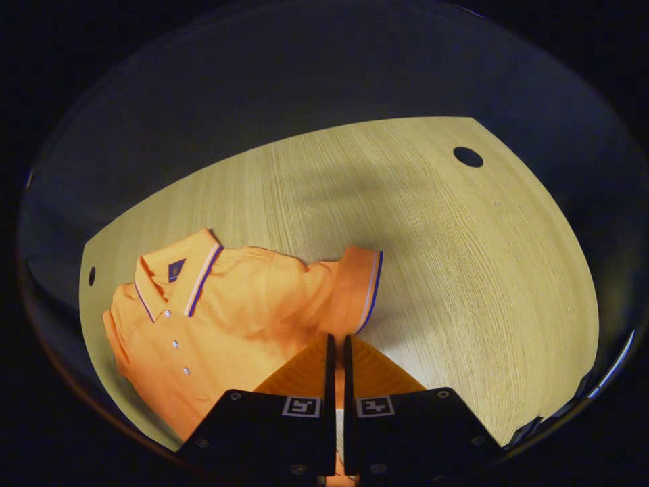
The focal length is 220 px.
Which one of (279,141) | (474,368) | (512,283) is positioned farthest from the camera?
(279,141)

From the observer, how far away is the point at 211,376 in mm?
177

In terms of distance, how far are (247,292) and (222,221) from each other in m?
0.123

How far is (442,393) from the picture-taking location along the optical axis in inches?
2.32

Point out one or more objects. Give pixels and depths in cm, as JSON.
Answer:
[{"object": "sleeve", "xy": [354, 291], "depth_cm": 16.6}]

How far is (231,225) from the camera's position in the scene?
26.8 centimetres

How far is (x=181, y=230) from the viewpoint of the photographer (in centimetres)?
28.2

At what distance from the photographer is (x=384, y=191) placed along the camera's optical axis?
9.96 inches

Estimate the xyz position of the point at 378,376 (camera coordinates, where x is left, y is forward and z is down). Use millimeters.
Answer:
(-27, 89, 77)

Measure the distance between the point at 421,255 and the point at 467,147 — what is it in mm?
245

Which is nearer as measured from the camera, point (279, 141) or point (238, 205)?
point (238, 205)

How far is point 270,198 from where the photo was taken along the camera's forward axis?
277 millimetres

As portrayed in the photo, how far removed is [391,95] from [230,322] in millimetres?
418

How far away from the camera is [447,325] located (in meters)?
0.174

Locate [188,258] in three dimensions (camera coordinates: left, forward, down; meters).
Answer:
(0.173, 0.238, 0.020)

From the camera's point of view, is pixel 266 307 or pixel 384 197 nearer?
pixel 266 307

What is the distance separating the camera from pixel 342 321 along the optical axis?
154mm

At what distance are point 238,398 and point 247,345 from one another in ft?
0.476
